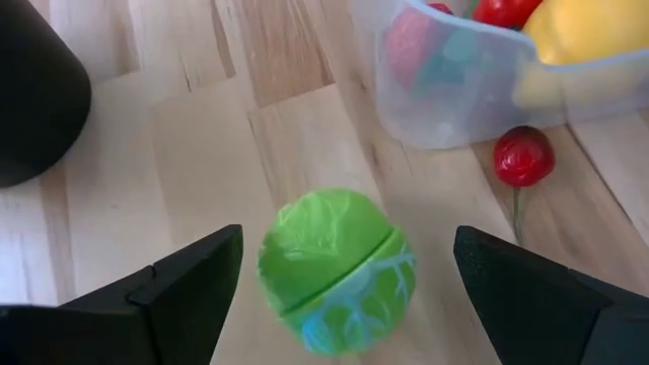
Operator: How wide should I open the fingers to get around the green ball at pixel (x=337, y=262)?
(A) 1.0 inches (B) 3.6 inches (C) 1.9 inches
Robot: C
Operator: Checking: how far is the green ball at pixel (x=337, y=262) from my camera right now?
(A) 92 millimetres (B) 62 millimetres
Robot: A
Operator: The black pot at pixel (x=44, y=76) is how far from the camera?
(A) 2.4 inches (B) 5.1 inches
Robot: B
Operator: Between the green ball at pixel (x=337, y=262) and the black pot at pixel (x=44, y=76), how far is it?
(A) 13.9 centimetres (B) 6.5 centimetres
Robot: A
